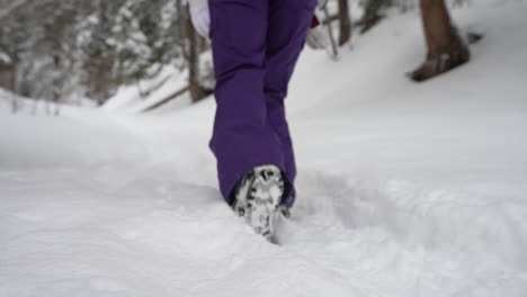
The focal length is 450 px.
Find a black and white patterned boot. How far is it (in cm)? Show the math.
Position in the image: (259, 198)
Edge pixels: (256, 232), (264, 165)
Size in the image = √((264 − 256)² + (232 − 165)²) = 67 px
True size ≈ 19.0 cm
Depth = focal length × true size ÷ size in the image = 450 × 19.0 ÷ 67 = 127.6 cm
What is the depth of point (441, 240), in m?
1.23
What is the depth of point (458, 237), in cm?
121.9
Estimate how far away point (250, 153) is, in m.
1.28
